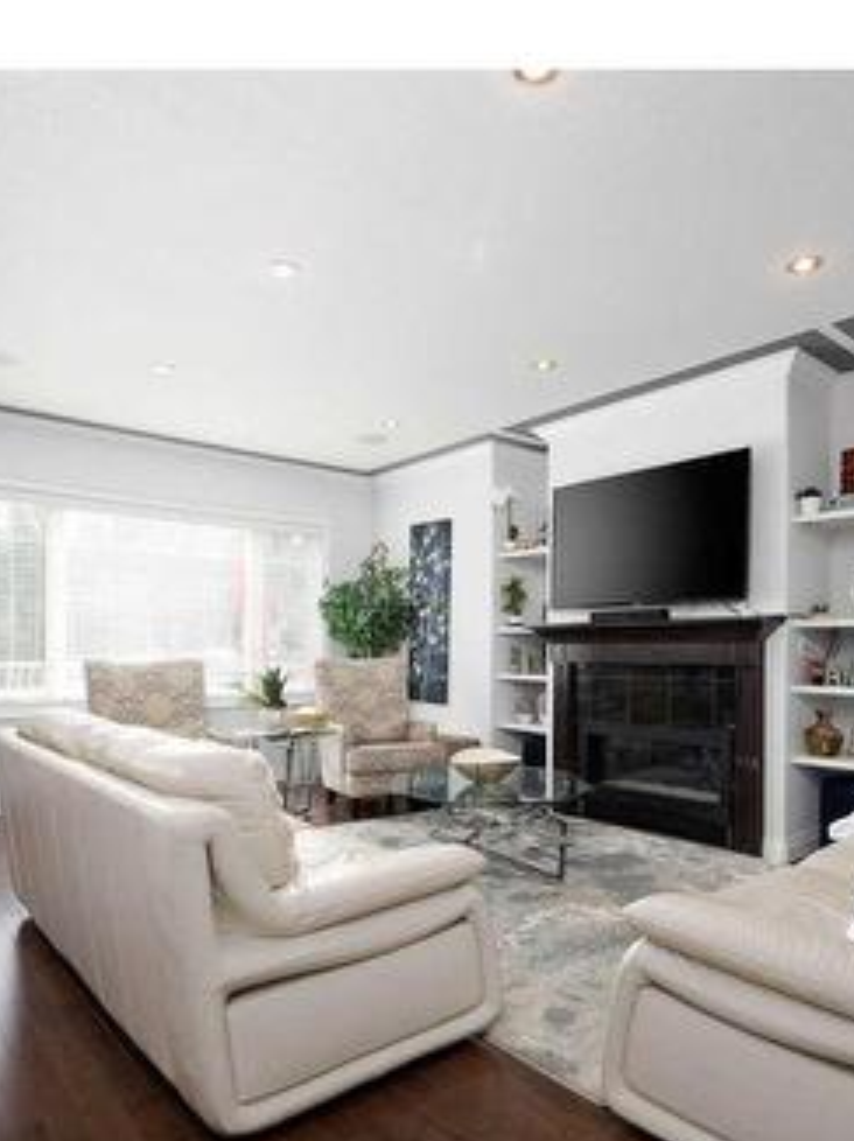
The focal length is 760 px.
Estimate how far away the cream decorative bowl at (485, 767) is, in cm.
379.9
